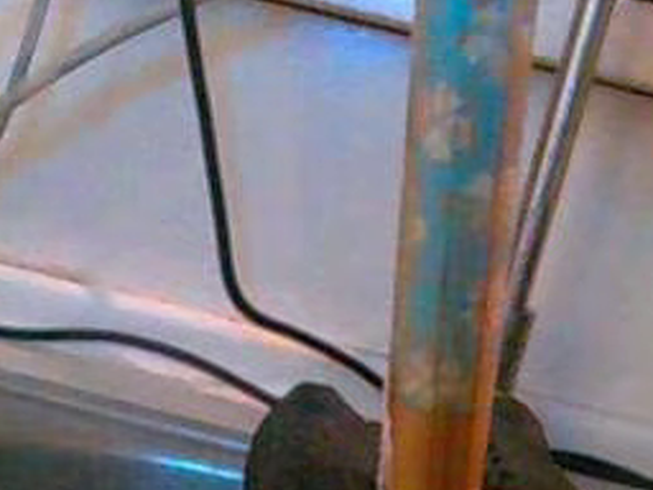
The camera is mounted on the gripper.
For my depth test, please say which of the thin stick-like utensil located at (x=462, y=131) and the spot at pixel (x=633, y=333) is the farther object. the spot at pixel (x=633, y=333)
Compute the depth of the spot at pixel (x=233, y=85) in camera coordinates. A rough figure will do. 50 centimeters
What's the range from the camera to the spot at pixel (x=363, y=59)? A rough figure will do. 49 centimeters
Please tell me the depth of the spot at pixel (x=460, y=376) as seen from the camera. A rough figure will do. 7 centimeters
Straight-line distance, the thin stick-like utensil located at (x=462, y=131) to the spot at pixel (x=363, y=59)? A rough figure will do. 44 centimeters
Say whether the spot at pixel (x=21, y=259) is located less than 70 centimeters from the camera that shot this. yes
